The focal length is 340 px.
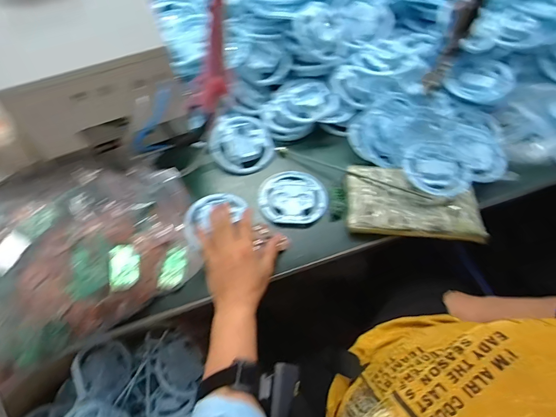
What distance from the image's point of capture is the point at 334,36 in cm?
60.4

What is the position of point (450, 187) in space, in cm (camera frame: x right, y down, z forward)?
(28.4, -3.5, 56.3)

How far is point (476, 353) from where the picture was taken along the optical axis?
0.261 m

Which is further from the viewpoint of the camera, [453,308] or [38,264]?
[453,308]

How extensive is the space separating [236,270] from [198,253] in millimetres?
78

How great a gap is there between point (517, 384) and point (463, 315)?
306 millimetres

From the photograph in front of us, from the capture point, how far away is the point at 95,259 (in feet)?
1.508

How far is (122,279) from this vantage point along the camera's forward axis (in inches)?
17.49

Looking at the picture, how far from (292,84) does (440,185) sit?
319mm

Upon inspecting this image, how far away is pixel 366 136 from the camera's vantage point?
0.609m

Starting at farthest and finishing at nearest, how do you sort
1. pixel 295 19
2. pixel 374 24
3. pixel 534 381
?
pixel 374 24, pixel 295 19, pixel 534 381

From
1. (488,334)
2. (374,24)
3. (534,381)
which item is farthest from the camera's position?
(374,24)

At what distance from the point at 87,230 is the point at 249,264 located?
222mm

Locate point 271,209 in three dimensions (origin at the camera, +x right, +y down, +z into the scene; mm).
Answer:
(-11, 2, 561)

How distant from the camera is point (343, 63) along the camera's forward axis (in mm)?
637

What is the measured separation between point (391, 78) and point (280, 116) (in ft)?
0.677

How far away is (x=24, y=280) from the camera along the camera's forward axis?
1.373ft

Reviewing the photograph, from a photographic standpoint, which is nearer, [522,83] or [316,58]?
[316,58]

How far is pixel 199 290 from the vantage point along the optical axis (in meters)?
0.492

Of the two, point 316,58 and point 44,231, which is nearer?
point 44,231

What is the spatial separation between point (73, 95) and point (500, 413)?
1.748ft

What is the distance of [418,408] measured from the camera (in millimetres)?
255

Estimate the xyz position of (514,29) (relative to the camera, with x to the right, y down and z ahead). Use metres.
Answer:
(0.443, -0.335, 0.642)
